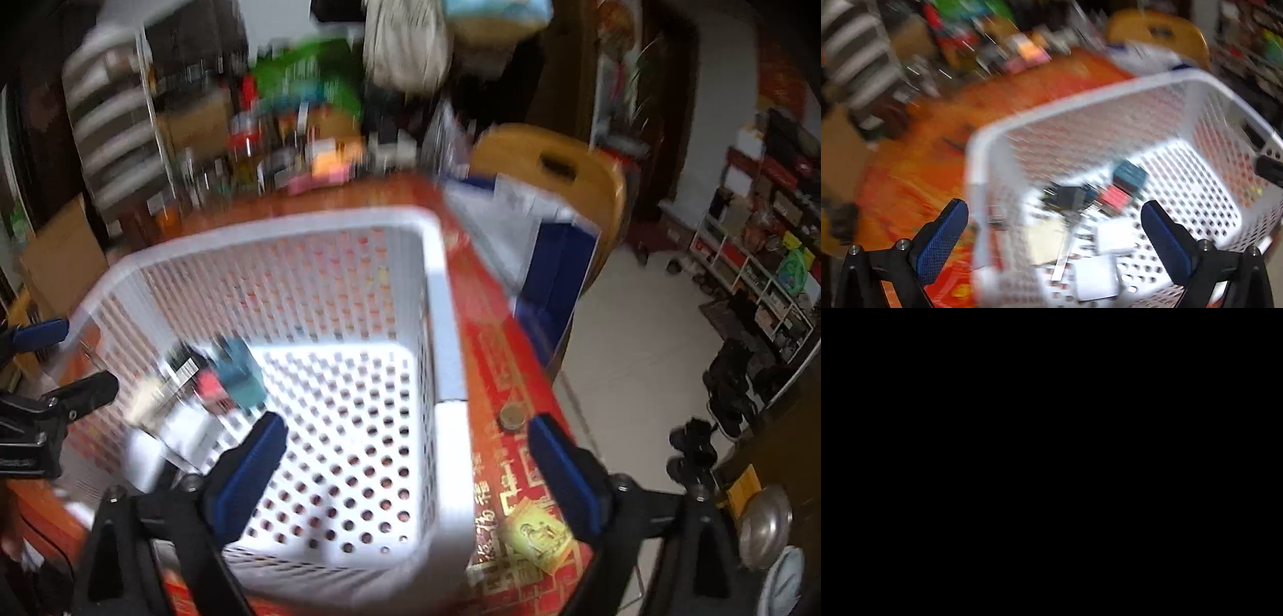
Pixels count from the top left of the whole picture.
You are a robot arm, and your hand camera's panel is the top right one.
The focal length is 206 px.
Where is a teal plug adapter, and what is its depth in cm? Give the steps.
Location: (1129, 176)
Opposite edges: (1121, 190), (1136, 165)
Size in pixels = √((1136 − 1121)² + (190 − 165)²) = 29 px
True size ≈ 3.3 cm
Depth = focal length × true size ÷ size in pixels = 206 × 3.3 ÷ 29 = 23.4 cm
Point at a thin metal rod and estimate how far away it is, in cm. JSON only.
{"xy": [1063, 261], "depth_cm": 20.7}
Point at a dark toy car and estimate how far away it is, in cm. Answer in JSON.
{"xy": [1067, 196], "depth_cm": 25.4}
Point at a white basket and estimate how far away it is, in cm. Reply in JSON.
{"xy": [980, 145], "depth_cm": 20.5}
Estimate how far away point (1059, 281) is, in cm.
19.5
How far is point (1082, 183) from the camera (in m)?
0.28
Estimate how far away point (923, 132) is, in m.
0.49
